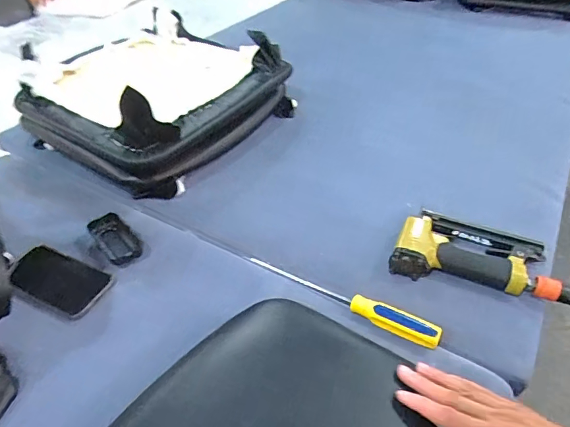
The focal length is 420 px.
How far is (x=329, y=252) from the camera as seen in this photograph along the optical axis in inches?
25.62

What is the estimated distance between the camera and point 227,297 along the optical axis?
23.46 inches

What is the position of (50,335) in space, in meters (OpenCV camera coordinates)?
(-0.308, 0.160, 0.538)

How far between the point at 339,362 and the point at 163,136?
1.450 feet

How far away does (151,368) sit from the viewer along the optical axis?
526 millimetres

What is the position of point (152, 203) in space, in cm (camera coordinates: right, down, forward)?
(-23.7, -1.7, 74.0)

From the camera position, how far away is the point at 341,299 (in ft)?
1.912

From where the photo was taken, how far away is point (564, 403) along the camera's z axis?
4.209 ft

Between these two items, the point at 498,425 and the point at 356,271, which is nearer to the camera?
the point at 498,425

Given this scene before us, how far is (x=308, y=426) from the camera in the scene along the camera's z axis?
1.341 ft

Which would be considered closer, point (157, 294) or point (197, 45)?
point (157, 294)

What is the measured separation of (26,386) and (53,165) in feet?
1.650

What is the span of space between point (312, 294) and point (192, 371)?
217 mm

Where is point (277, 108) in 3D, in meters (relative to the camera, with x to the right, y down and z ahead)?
(-0.018, -0.238, 0.950)

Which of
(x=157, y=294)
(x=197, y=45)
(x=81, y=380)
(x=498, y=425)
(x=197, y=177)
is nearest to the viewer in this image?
(x=498, y=425)

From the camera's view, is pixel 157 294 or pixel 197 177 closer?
pixel 157 294

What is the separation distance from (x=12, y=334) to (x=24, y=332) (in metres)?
0.013

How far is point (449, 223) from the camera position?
2.140 feet

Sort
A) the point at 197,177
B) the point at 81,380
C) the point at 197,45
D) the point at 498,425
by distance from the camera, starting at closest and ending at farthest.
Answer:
the point at 498,425 < the point at 81,380 < the point at 197,177 < the point at 197,45

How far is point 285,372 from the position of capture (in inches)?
17.44

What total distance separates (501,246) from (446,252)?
9.8 centimetres

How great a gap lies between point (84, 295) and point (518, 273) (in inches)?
23.64

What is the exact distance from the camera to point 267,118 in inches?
37.17
